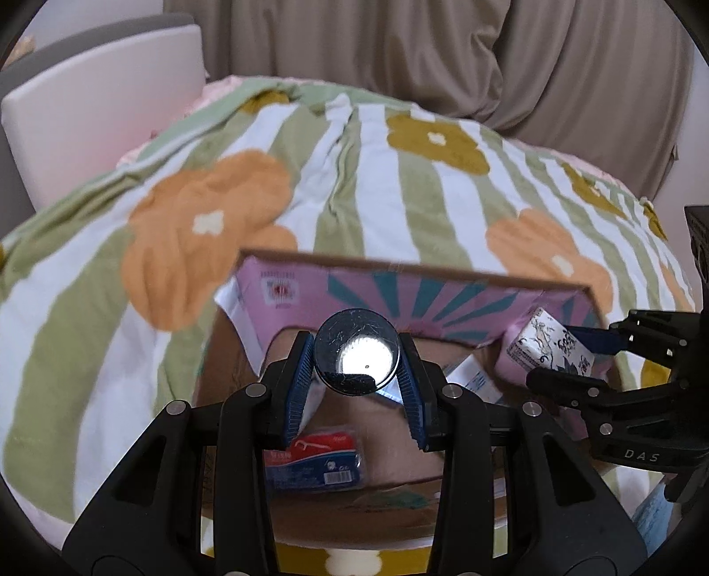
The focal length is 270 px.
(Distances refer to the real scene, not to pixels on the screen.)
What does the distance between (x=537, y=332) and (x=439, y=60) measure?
848mm

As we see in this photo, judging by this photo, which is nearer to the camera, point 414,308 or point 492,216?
point 414,308

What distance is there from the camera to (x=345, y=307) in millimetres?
211

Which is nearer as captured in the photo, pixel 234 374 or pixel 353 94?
pixel 234 374

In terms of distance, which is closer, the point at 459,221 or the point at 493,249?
the point at 493,249

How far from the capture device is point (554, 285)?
18.6 cm

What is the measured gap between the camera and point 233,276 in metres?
0.16

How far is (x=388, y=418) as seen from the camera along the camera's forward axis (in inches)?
8.13

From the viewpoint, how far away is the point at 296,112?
0.42 metres

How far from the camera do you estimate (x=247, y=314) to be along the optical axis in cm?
17.8

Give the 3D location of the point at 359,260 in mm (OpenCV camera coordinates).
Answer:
(3, -7, 181)

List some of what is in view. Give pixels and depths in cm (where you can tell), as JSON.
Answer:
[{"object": "shiny round metal tin", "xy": [356, 351], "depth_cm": 9.9}, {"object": "striped flower blanket", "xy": [355, 177], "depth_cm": 42.9}, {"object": "white headboard", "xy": [97, 106]}, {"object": "pack", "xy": [547, 348], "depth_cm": 13.4}, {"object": "open cardboard box", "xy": [398, 268], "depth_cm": 18.1}]

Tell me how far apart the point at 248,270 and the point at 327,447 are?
13.9 centimetres

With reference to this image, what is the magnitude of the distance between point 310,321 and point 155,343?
0.16 metres

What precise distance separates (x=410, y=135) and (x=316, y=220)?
0.37 meters

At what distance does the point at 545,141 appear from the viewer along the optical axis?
81.3 cm

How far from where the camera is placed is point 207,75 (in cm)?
63.2

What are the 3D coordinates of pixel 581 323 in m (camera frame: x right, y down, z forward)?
(0.221, 0.051, 0.193)
